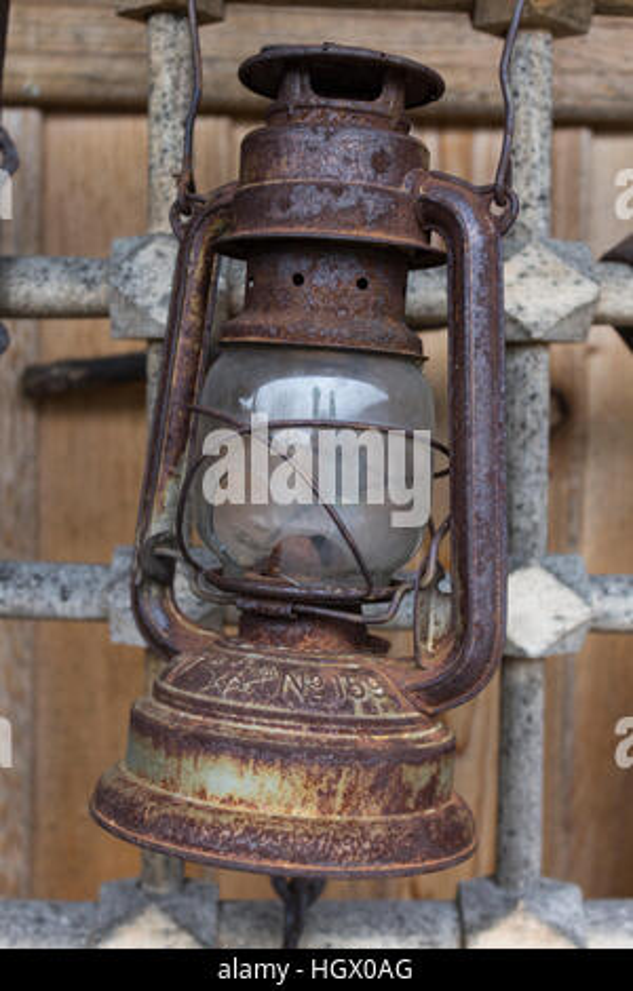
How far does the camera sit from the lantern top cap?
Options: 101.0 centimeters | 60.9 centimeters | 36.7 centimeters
60.9 centimeters
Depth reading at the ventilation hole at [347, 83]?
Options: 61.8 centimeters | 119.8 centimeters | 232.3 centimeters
61.8 centimeters
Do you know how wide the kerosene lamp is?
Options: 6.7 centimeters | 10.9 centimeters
10.9 centimeters
